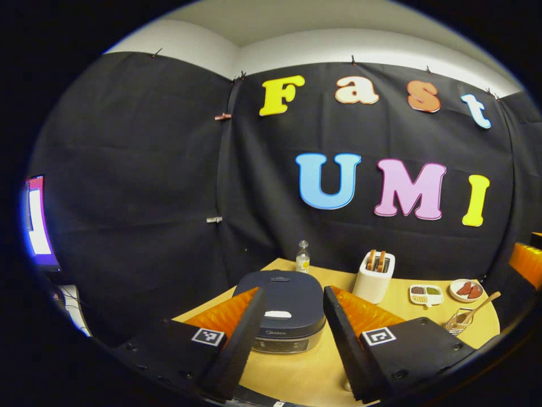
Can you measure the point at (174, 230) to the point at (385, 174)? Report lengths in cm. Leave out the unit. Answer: 108.5
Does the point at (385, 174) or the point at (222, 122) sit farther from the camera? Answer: point at (222, 122)
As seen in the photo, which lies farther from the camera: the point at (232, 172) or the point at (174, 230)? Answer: point at (232, 172)
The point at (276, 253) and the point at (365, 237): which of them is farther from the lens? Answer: point at (276, 253)
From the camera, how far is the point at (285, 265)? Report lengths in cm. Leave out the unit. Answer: 90.7
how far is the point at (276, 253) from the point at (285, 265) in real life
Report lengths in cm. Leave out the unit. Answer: 14.0
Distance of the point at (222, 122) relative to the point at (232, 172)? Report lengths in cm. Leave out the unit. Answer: 40.8
